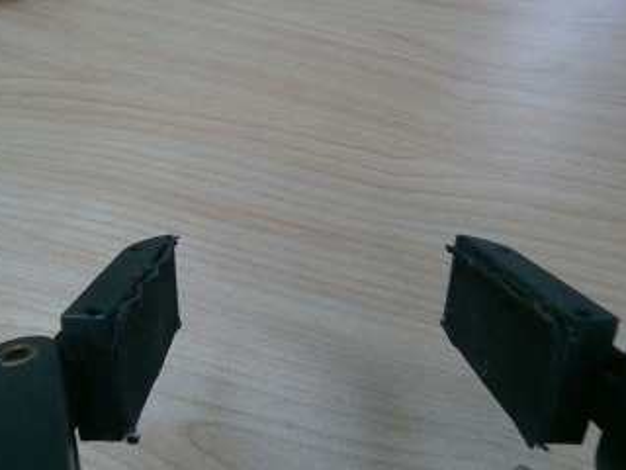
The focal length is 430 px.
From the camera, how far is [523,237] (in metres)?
0.17

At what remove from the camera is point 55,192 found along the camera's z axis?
0.539 feet

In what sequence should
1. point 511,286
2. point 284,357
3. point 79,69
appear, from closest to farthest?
1. point 511,286
2. point 284,357
3. point 79,69

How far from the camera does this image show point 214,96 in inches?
8.05

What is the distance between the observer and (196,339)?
137 mm

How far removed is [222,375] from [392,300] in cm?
6.3

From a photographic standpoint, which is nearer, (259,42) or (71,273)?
(71,273)

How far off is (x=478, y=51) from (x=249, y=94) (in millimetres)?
130

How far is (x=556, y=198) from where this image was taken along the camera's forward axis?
184 mm

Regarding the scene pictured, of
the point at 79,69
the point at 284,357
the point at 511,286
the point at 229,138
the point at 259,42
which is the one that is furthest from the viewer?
the point at 259,42

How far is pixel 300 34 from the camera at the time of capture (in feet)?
0.79

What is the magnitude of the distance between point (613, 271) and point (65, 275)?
0.20 metres

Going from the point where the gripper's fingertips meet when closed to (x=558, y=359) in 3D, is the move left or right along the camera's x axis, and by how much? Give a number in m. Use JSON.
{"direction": "right", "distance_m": 0.039}

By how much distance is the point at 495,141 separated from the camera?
20.0 cm

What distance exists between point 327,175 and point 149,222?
0.247ft

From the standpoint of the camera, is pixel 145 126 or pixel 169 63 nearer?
pixel 145 126

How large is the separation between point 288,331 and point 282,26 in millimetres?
184

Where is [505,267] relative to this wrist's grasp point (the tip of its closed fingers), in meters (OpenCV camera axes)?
(0.037, 0.000, -0.030)

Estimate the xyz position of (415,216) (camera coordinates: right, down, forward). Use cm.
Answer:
(4.0, -0.7, 17.3)

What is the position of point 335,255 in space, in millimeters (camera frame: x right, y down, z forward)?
(8, 8, 159)

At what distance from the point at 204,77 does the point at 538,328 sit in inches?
7.60

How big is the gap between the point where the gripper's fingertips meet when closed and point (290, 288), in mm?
40

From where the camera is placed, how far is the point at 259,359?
13.5 centimetres

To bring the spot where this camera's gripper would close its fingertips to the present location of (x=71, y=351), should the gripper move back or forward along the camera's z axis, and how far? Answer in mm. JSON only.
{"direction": "back", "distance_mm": 49}

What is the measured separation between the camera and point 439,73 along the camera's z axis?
0.23 metres

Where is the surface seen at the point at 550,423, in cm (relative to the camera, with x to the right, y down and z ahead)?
(3.9, 3.1, 7.3)

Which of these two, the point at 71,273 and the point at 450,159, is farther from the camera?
the point at 450,159
